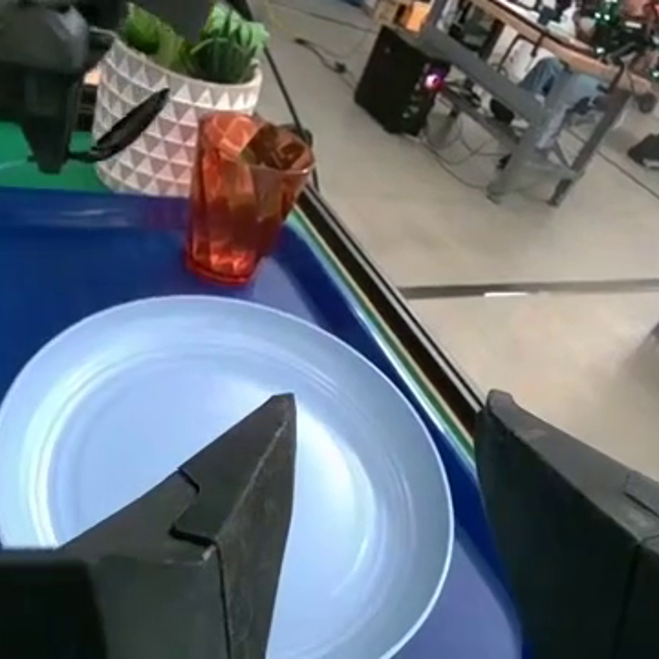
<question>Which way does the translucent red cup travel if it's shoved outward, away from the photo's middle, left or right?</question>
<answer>left</answer>
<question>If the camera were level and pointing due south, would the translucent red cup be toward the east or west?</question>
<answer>east</answer>
